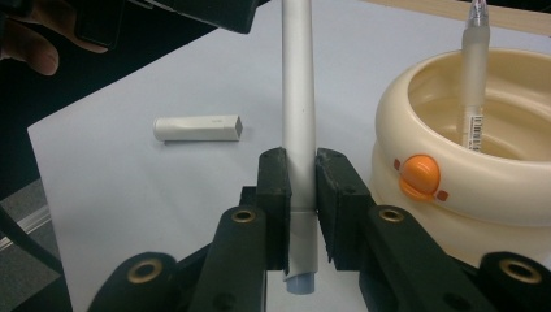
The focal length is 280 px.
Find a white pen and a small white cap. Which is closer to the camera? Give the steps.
White pen: at (298, 98), depth ≈ 9.4 cm
Small white cap: at (198, 129), depth ≈ 27.7 cm
Depths: 9.4 < 27.7
Answer: white pen
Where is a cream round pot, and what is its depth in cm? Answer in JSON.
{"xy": [468, 189], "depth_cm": 10.8}
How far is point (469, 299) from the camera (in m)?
0.046
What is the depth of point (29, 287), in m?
0.974
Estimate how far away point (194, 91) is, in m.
0.356
